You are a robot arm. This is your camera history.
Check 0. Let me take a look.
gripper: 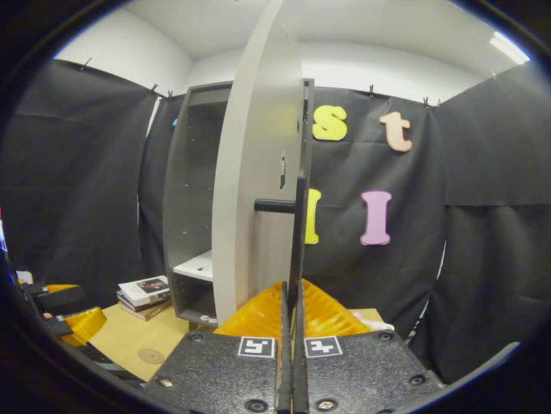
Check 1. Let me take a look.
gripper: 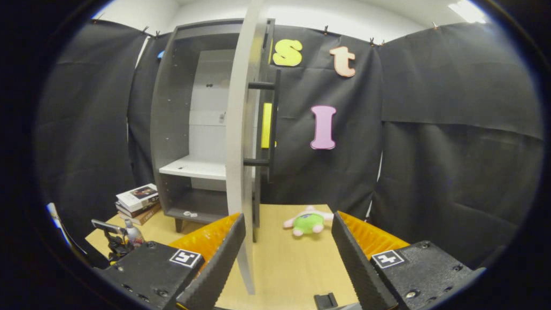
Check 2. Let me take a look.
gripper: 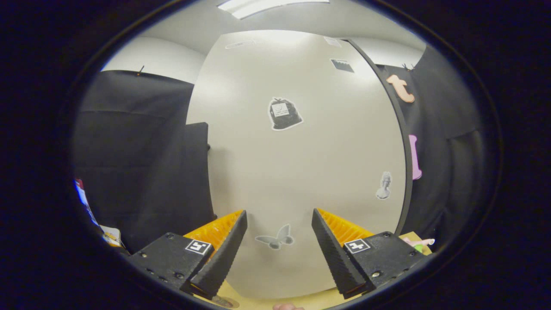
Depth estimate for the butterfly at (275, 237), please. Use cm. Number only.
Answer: 14.4
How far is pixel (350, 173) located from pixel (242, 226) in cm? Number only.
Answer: 14.6
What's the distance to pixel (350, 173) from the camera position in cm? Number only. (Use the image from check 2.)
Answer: 15.8
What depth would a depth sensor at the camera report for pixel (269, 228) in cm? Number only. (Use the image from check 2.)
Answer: 14.5
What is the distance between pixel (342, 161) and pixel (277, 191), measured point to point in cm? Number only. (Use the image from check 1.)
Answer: 39.3
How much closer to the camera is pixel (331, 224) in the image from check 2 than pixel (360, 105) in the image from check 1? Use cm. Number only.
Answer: 68.9
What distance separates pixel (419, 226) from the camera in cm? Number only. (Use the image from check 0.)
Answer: 45.1
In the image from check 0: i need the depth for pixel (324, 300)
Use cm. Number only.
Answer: 10.2
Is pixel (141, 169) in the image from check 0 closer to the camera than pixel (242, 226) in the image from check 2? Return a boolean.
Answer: false
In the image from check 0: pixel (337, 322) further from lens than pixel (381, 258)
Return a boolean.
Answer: false
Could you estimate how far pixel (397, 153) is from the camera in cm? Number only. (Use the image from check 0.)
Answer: 45.3
